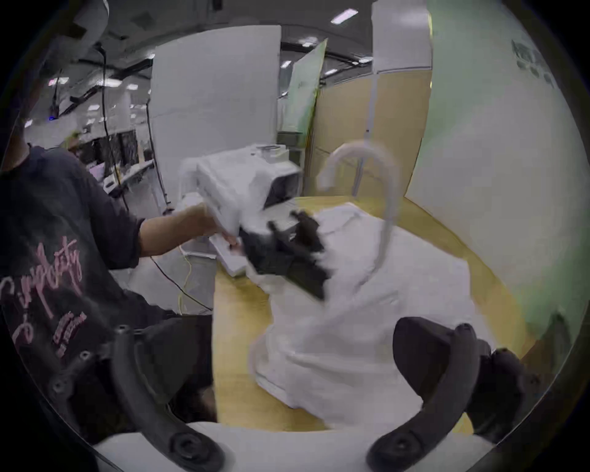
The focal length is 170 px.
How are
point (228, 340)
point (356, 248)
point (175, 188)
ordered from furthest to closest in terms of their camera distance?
point (175, 188) → point (356, 248) → point (228, 340)

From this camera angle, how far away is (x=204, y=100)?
103.8 centimetres

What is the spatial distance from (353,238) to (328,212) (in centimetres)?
16.5

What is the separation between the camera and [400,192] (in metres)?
0.753

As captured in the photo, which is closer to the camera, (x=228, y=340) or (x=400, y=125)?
(x=228, y=340)

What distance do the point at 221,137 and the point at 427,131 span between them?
1500mm

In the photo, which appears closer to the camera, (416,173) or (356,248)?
(356,248)

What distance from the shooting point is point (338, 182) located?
1393 millimetres

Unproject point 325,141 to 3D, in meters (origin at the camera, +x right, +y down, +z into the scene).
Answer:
(0.302, -0.938, 1.548)

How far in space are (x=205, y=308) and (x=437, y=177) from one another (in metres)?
1.465

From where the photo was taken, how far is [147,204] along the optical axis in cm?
165.0

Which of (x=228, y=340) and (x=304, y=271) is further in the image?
(x=228, y=340)

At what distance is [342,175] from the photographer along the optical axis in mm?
1310

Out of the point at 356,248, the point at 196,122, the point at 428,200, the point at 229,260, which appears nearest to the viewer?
the point at 229,260

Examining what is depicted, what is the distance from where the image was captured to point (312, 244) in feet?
0.638

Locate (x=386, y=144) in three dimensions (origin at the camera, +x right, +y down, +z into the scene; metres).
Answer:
(0.505, -0.508, 0.798)

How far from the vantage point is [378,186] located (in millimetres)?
896

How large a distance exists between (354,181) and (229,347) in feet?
3.986

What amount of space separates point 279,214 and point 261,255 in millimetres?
49

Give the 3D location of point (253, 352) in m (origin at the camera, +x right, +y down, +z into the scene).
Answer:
(-0.060, 0.166, 0.210)

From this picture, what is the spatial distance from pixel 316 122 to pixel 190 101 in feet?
4.362

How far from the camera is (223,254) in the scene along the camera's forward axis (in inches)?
12.44

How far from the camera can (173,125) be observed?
1.077 meters
